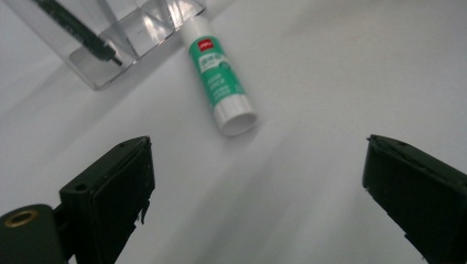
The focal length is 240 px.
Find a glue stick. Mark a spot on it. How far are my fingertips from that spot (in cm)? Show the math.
Where the fingertips would meet: pixel (254, 147), depth ~ 11.4 cm
Glue stick: pixel (224, 77), depth ~ 15.3 cm
Forward = object depth - fingertip depth = 15.3 - 11.4 = 3.9 cm
Right of the fingertips ~ -1.6 cm
Down from the fingertips ~ -4.2 cm
Total distance = sqrt(forward**2 + right**2 + down**2) = sqrt(3.9**2 + (-1.6)**2 + (-4.2)**2) = 6.0 cm
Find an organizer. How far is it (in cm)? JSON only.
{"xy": [126, 37], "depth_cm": 20.6}
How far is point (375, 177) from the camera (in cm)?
8.3
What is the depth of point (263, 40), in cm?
20.0
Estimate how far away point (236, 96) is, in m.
0.146
